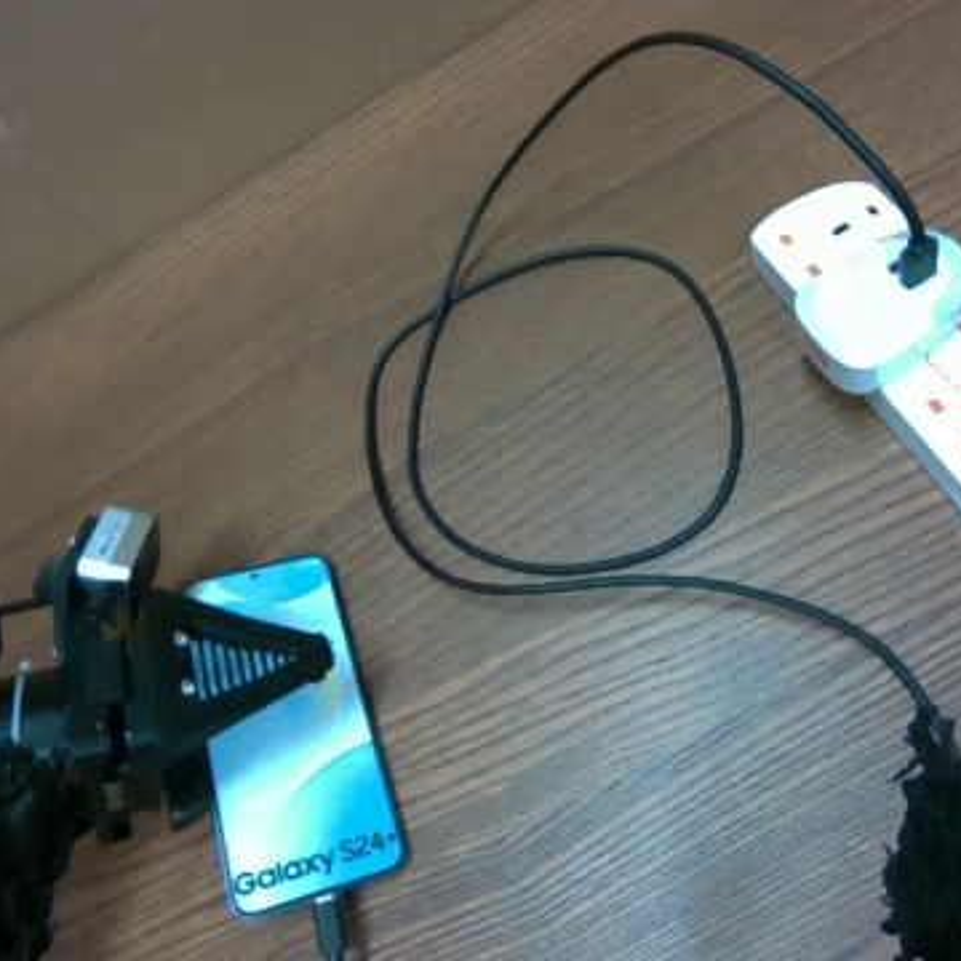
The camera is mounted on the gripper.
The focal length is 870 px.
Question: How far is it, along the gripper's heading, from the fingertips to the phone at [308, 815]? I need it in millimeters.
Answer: Approx. 217 mm

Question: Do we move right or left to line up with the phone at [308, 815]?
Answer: Left

